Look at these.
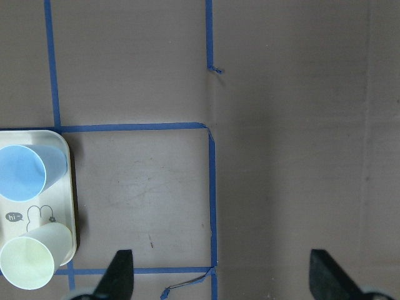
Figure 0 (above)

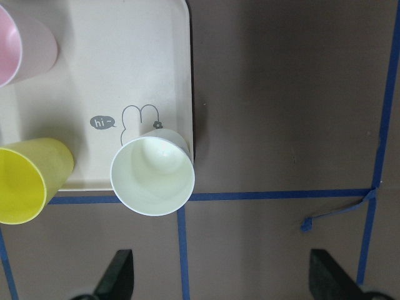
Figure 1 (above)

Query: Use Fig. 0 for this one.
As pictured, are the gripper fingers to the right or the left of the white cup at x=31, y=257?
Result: right
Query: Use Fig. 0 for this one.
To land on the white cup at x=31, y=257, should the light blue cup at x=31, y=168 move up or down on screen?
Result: down
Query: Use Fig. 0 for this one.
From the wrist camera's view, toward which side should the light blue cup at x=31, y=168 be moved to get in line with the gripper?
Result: right
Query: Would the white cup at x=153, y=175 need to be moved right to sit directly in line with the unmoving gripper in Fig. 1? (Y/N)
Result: Y
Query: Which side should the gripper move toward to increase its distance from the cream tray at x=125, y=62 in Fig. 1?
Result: right
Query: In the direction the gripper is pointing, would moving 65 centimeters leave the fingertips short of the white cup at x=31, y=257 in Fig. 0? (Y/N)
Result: N
